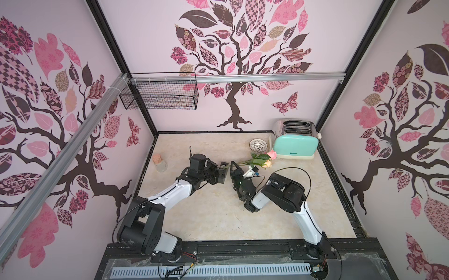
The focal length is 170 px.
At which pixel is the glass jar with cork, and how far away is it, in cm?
(161, 165), 98.4 cm
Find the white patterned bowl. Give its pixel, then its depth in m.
(258, 145), 1.128 m
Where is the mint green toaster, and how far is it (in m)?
(290, 143), 1.016 m
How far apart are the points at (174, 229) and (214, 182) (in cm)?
30.6
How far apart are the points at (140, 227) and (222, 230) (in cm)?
45.6
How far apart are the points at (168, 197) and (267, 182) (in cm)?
35.6
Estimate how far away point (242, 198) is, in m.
0.793
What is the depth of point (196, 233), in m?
0.813
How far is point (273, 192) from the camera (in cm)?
58.4
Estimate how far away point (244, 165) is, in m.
0.911
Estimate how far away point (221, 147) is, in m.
1.151
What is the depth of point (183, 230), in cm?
81.6
